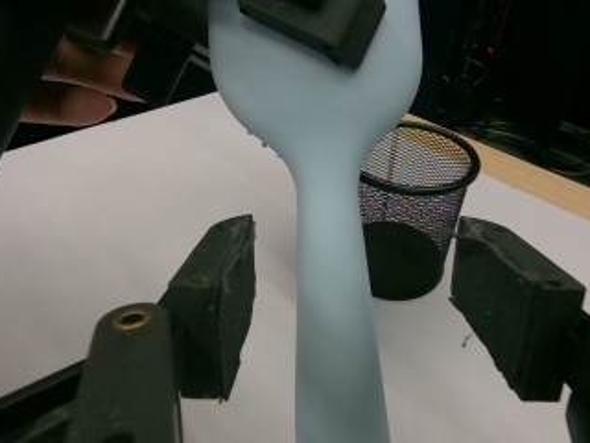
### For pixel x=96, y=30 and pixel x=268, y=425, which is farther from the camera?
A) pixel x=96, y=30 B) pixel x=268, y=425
B

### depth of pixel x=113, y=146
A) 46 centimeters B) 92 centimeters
A

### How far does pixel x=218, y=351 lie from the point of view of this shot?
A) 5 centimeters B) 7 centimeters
B

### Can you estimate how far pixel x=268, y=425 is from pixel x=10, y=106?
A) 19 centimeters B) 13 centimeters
A

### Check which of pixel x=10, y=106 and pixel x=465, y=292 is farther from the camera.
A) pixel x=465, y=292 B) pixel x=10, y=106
B

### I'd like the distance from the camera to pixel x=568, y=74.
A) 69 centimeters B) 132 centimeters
B

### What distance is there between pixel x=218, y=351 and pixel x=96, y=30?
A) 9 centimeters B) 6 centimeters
A

